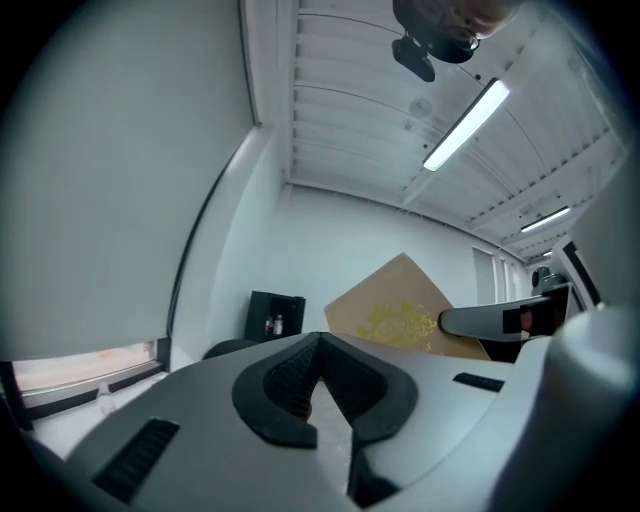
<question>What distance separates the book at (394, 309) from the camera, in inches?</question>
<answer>6.6 inches.</answer>
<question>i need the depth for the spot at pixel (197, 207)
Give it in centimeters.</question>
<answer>84.1 centimeters.</answer>
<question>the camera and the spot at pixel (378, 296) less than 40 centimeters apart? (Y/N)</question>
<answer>Y.</answer>
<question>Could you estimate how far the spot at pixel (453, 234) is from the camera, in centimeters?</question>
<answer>262.0 centimeters.</answer>
